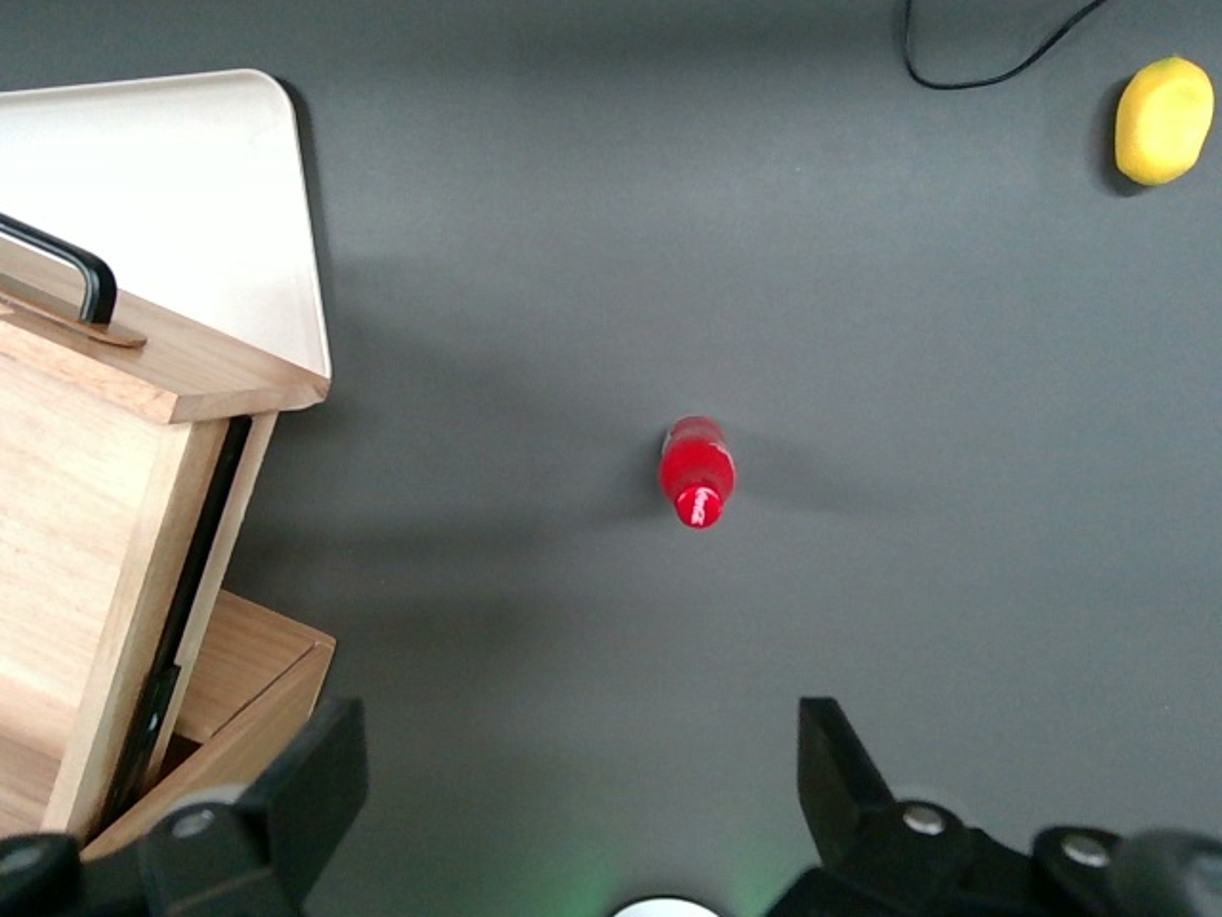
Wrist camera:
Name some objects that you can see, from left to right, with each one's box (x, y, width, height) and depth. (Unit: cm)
- white tray: [0, 71, 330, 307], 60.2 cm
- wooden cabinet: [0, 241, 328, 598], 43.3 cm
- red bottle: [659, 416, 76, 113], 45.9 cm
- yellow lemon: [1115, 57, 99, 128], 50.2 cm

